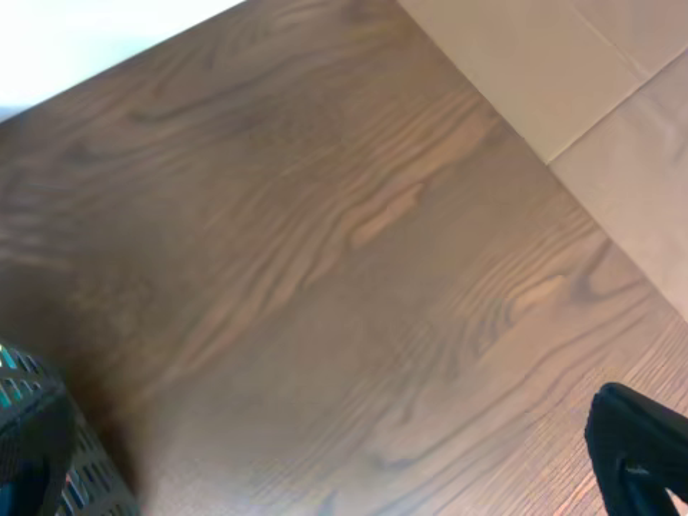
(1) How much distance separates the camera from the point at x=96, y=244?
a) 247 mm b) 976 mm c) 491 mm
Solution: c
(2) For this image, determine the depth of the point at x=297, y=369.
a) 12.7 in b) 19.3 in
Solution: b
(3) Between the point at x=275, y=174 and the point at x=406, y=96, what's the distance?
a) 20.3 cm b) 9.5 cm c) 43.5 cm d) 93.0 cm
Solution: a
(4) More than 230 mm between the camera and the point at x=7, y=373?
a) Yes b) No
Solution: a
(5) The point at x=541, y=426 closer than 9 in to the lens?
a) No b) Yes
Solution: a
